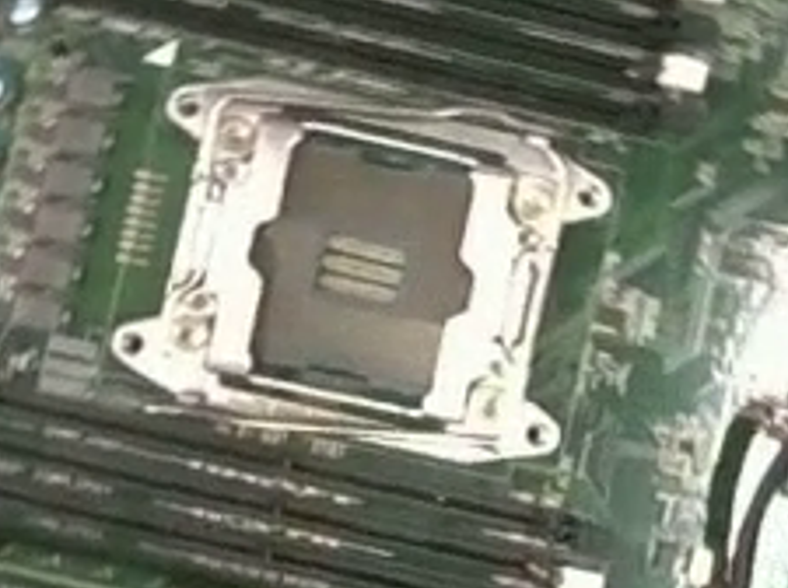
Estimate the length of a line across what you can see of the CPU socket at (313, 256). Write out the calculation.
Physical size ≈ 8.3 cm
Opposite edges: (184, 229), (543, 306)
Size in the image = √((543 − 184)² + (306 − 229)²) = 367 px
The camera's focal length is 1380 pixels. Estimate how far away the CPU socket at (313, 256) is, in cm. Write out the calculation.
Depth = focal length × physical size / size in the image = 1380 × 8.3 / 367 = 31.2 cm
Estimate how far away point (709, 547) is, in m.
0.314
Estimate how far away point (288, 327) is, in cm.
31.3
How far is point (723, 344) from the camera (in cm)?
31.8
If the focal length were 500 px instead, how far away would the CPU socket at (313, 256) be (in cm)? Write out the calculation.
Depth = focal length × physical size / size in the image = 500 × 8.3 / 367 = 11.3 cm
